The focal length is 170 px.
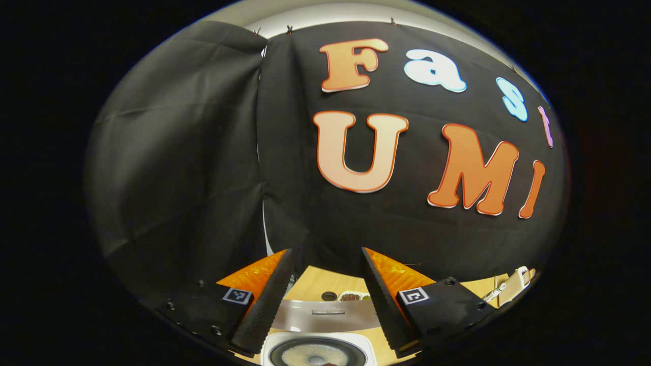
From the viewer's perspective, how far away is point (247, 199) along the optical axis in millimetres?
699

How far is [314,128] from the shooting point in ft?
2.06

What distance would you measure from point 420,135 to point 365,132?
188 millimetres

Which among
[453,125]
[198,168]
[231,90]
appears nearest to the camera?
[453,125]

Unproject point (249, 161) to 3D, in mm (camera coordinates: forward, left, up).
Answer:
(697, 354, 123)

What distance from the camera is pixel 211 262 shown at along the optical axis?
0.49 meters

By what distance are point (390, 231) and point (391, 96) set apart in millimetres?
555

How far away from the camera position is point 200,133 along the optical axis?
16.53 inches

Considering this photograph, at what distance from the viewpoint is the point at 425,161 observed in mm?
452

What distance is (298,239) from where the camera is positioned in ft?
2.81

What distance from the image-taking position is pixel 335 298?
456mm

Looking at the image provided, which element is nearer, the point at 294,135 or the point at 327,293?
the point at 327,293

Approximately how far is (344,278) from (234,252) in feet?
1.71

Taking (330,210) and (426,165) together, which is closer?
(426,165)

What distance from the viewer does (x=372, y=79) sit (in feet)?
1.50

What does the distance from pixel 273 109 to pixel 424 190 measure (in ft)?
2.44

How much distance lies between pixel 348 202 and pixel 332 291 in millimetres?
409

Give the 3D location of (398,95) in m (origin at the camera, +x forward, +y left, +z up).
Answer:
(0.435, -0.250, 0.345)

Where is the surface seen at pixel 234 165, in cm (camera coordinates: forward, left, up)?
(61.1, 39.0, 9.5)

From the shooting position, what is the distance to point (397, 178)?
0.51 m

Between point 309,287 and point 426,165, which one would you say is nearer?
point 426,165

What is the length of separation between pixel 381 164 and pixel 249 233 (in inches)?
27.65

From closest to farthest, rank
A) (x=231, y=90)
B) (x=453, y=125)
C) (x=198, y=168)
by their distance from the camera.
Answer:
(x=453, y=125)
(x=198, y=168)
(x=231, y=90)
